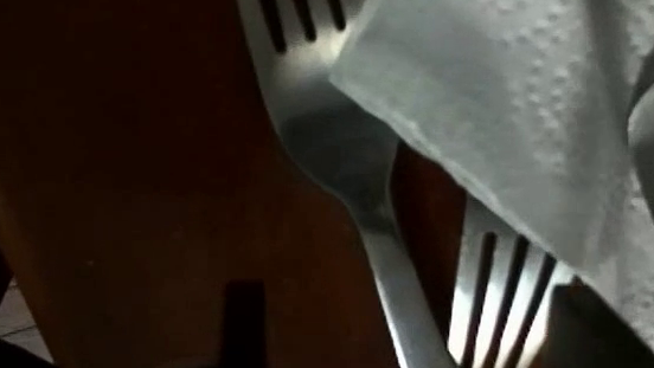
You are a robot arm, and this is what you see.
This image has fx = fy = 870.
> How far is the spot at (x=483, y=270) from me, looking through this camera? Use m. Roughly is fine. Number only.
0.20
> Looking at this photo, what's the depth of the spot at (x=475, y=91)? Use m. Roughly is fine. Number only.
0.17
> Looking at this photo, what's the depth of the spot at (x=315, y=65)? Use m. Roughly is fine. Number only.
0.18
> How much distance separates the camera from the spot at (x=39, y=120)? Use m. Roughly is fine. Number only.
0.17
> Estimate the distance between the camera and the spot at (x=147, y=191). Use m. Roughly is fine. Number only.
0.18
